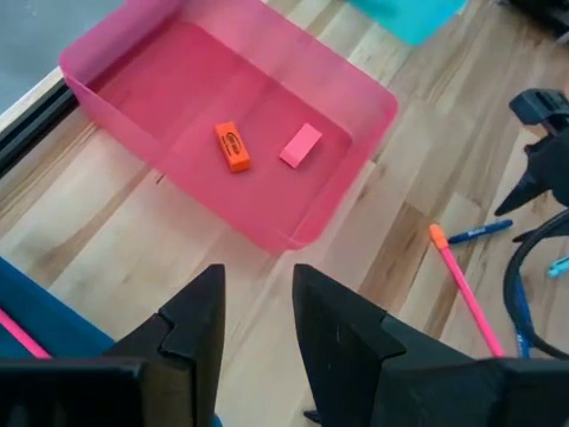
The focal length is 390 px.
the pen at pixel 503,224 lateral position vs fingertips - right 28.0 cm
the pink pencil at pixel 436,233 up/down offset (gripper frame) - down 9.2 cm
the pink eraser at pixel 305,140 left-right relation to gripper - right
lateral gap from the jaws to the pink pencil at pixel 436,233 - right 19.9 cm
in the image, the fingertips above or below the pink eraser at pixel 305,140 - below
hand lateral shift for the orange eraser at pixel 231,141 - left 1.0 cm
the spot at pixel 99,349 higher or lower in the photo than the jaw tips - lower
